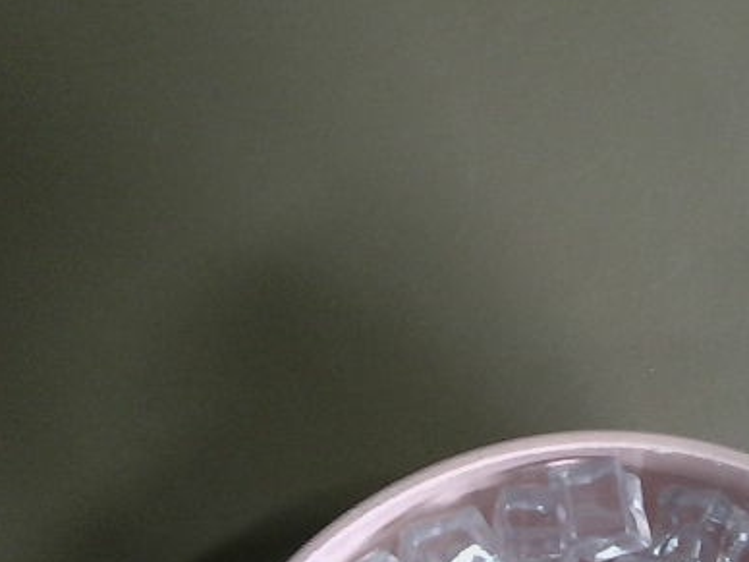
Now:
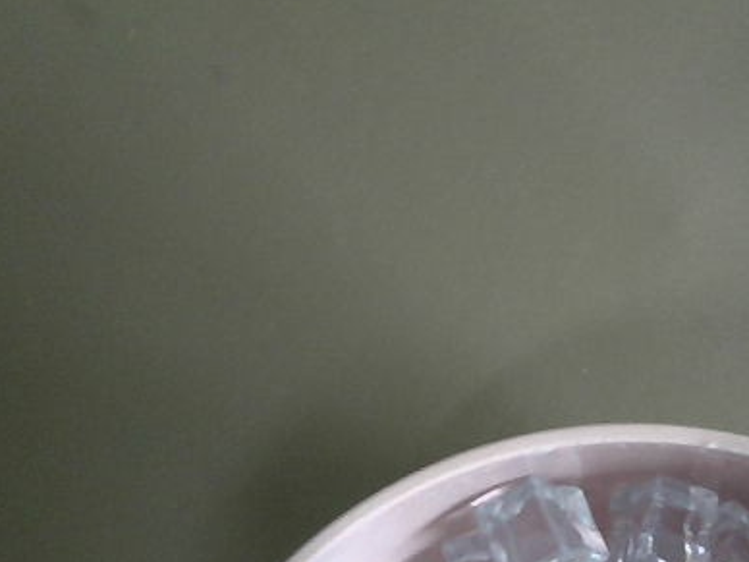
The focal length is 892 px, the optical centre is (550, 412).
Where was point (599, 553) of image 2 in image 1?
[646, 541]
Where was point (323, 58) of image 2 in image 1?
[508, 6]
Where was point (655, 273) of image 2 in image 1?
[741, 303]
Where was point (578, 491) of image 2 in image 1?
[636, 479]
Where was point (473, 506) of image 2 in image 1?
[548, 467]
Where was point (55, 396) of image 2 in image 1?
[154, 233]
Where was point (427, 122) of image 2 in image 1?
[584, 99]
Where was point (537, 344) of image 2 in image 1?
[617, 332]
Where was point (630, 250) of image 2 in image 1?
[726, 276]
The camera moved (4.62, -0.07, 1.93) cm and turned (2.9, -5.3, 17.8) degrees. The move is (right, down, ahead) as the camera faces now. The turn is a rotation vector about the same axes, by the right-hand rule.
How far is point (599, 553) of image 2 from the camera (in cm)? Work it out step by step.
Same point in image 1: (646, 541)
Lens distortion: small
With the camera's turn undone = (646, 541) rotated by (-2.9, 5.3, -17.8) degrees = (773, 540)
Parallax in x = 773 − 599 = 174 px
Pixels from centre = 773 − 550 = 223 px
Depth = (focal length × move right − pixels from centre × move ahead) ÷ parallax = (892 × 4.62 − 223 × 1.93) ÷ 174 = (4121.04 − 430.39) ÷ 174 = 3690.65 ÷ 174 = 21.2 cm
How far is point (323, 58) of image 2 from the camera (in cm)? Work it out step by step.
Same point in image 1: (508, 6)
Lens distortion: small
With the camera's turn undone = (508, 6) rotated by (-2.9, 5.3, -17.8) degrees = (477, 80)
Parallax in x = 477 − 323 = 154 px
Pixels from centre = 477 − 550 = -73 px
Depth = (focal length × move right − pixels from centre × move ahead) ÷ parallax = (892 × 4.62 − (-73) × 1.93) ÷ 154 = (4121.04 − (-140.89)) ÷ 154 = 4261.93 ÷ 154 = 27.7 cm
